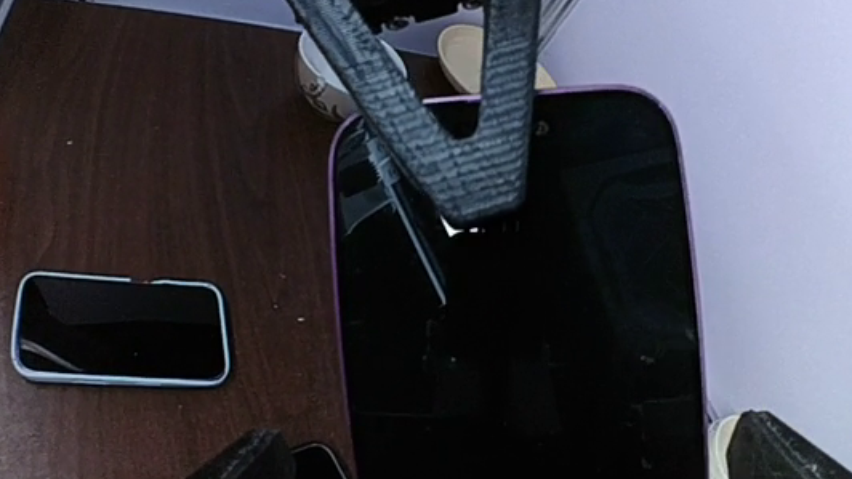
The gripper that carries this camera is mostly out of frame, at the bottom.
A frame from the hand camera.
**Is the phone at (85, 329) left or right of the gripper, and by how much?**
left by 27.1 cm

**Suppose you drive the end effector forward by 10 cm. Would you still come up short of the phone at (85, 329)?**
yes

